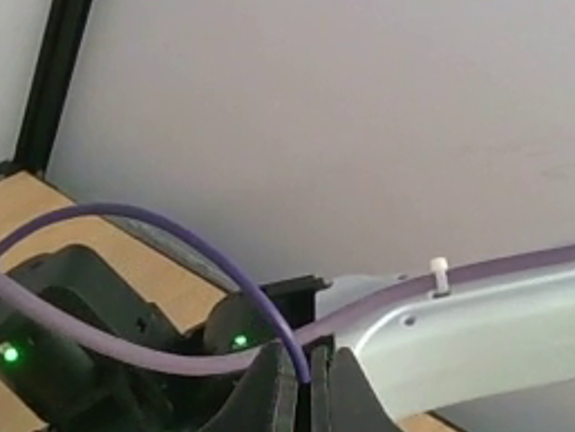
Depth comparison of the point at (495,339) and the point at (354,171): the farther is the point at (354,171).
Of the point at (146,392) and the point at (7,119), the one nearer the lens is the point at (146,392).
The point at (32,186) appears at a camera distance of 92 centimeters.
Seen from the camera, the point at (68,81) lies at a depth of 96 centimeters.
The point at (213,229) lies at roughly 96 centimeters from the camera.
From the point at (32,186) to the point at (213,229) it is 20 centimeters.
